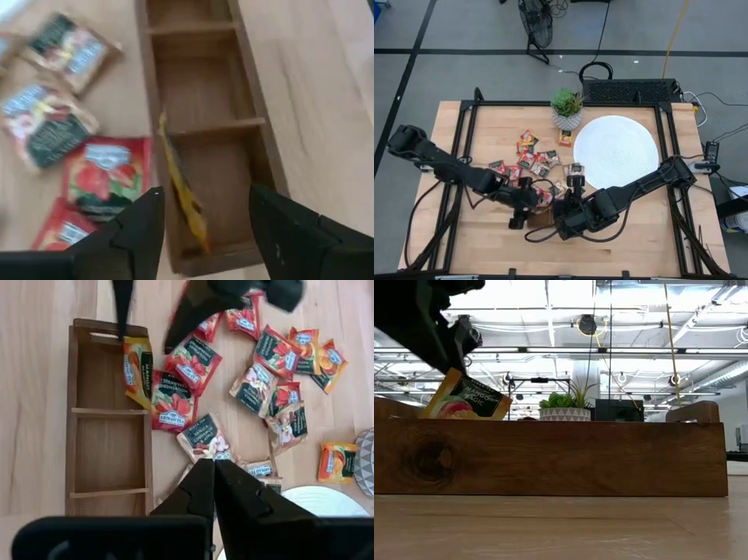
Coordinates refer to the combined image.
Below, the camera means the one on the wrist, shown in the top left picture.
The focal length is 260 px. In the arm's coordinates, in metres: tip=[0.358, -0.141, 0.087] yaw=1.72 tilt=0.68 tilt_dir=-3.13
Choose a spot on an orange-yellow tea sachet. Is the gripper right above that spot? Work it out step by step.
Orange-yellow tea sachet: at (184, 194)
Where the gripper would land: (191, 203)
Gap right in the picture ≈ -0.003 m
Gap up in the picture ≈ 0.006 m
Picture right, in the arm's axes = (cos(yaw), sin(yaw)) = (cos(1.72), sin(1.72)) = (-0.149, 0.989)
Picture up, in the arm's axes = (-sin(yaw), cos(yaw)) = (-0.989, -0.149)
Move = gap right * picture right + gap up * picture up = -0.003 * (-0.149, 0.989) + 0.006 * (-0.989, -0.149) = (-0.005, -0.004) m
New position = tip + move = (0.358, -0.141) + (-0.005, -0.004) = (0.353, -0.145) m
Length of the move = sqrt((-0.005)^2 + (-0.004)^2) = 0.006 m
Lined up (within 0.02 m)? 0.006 < 0.02, so yes
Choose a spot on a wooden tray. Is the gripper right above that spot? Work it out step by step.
Wooden tray: at (243, 127)
Where the gripper would land: (191, 203)
Gap right in the picture ≈ 0.037 m
Gap up in the picture ≈ 0.051 m
Picture right, in the arm's axes = (cos(yaw), sin(yaw)) = (cos(1.72), sin(1.72)) = (-0.149, 0.989)
Picture up, in the arm's axes = (-sin(yaw), cos(yaw)) = (-0.989, -0.149)
Move = gap right * picture right + gap up * picture up = 0.037 * (-0.149, 0.989) + 0.051 * (-0.989, -0.149) = (-0.056, 0.029) m
New position = tip + move = (0.358, -0.141) + (-0.056, 0.029) = (0.302, -0.112) m
Length of the move = sqrt((-0.056)^2 + 0.029^2) = 0.063 m
Lined up (within 0.02 m)? 0.063 >= 0.02, so no
